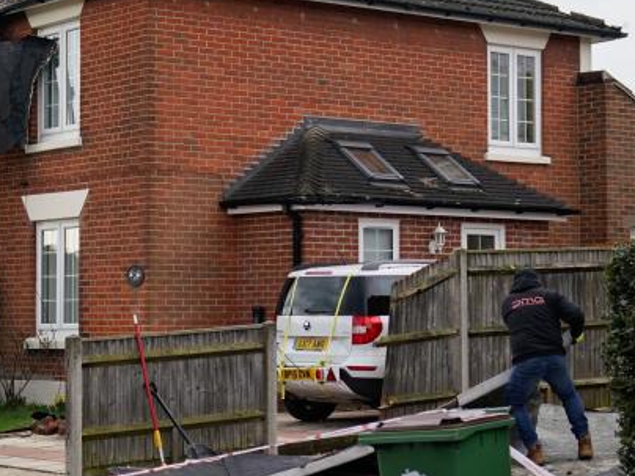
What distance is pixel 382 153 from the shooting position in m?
22.3

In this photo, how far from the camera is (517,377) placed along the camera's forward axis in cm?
1360

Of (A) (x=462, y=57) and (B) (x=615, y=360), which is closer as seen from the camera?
(B) (x=615, y=360)

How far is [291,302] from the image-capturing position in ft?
58.8

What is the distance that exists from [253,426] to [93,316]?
647 cm

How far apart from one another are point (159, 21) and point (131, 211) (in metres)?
2.52

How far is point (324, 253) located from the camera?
67.4 feet

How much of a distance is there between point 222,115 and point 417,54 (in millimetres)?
3653

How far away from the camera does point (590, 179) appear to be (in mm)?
25491

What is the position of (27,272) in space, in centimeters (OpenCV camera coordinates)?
(-419, 50, 2319)

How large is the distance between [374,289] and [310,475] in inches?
138

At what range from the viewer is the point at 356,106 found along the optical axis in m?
23.3

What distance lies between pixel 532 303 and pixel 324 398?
4.50m

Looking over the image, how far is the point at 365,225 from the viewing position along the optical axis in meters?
21.0

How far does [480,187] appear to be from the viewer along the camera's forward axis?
22364mm

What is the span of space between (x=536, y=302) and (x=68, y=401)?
4.18 m

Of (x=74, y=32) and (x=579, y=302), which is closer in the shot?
(x=579, y=302)

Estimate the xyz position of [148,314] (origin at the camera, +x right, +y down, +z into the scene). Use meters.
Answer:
(-2.19, 1.00, 20.94)

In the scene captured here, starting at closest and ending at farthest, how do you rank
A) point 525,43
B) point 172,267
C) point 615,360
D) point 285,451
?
point 615,360, point 285,451, point 172,267, point 525,43

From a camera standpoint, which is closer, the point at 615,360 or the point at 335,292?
the point at 615,360

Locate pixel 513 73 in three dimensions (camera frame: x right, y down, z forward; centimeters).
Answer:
(299, -253, 2513)

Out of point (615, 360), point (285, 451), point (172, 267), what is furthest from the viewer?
point (172, 267)

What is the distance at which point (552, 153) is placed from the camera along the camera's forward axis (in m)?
25.3
